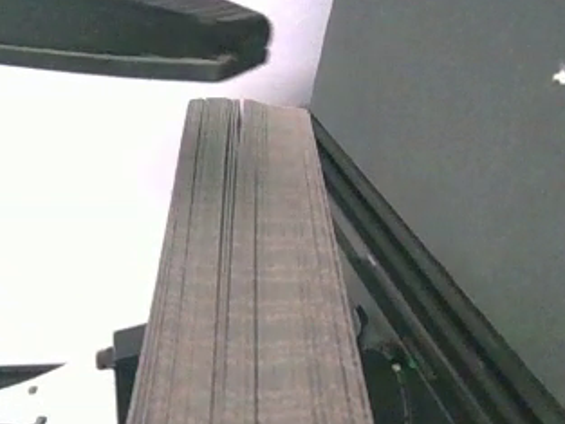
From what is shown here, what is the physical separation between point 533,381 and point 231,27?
26.1cm

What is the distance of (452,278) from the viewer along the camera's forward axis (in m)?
0.363

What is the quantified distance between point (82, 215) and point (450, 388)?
1.262 feet

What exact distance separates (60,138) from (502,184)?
15.00 inches

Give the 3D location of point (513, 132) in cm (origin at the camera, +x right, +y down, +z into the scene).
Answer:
(10.0, -3.4, 31.4)

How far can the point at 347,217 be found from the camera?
0.458m

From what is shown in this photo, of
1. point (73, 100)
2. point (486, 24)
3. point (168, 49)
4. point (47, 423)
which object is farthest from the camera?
point (73, 100)

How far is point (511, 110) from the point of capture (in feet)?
1.036

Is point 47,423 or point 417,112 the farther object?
point 417,112

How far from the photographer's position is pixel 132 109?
0.579m

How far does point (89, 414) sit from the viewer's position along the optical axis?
0.310 meters

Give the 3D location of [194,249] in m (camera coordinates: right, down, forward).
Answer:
(-0.009, 0.004, 0.071)

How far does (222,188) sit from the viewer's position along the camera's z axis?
3.32 inches

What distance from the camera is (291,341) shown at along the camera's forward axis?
0.058 m

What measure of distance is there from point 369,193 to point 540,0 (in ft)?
0.559

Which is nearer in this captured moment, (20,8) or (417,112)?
(20,8)

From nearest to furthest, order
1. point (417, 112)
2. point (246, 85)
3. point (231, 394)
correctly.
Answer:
point (231, 394), point (417, 112), point (246, 85)

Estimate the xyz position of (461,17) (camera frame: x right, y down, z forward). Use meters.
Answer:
(0.088, -0.096, 0.356)

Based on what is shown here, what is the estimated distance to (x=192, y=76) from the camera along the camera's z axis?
75 millimetres

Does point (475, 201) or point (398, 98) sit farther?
point (398, 98)

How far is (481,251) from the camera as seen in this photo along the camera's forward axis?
0.333m

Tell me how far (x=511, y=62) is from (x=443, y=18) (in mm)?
67

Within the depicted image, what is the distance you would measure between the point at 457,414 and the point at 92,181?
0.385 m
